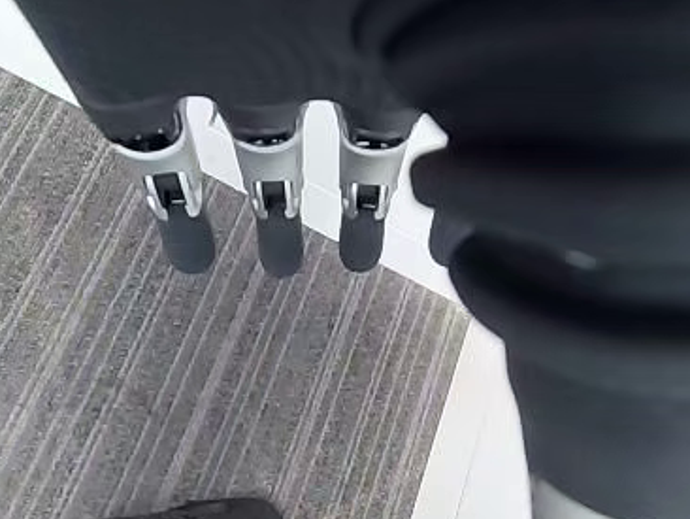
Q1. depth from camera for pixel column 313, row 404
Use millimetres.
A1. 623 millimetres.

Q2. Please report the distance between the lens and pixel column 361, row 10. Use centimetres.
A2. 6.8 centimetres.

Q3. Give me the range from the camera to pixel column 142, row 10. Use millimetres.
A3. 76 millimetres.

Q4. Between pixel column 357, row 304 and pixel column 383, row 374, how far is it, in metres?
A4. 0.087 metres.

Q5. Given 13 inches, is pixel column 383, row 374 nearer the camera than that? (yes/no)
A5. No.

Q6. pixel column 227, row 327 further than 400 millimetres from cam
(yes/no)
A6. Yes.

